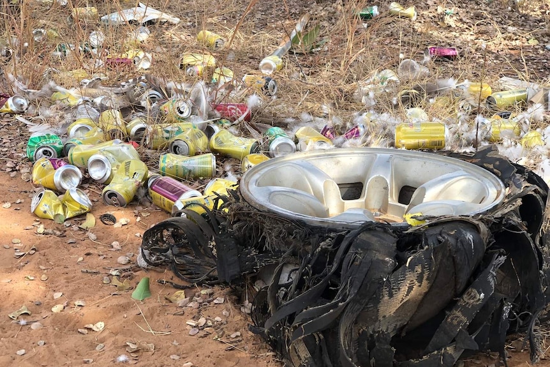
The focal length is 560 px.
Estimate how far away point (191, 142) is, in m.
3.357
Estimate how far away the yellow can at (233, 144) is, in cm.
345.5
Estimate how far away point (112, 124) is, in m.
3.551
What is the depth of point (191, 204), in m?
2.668
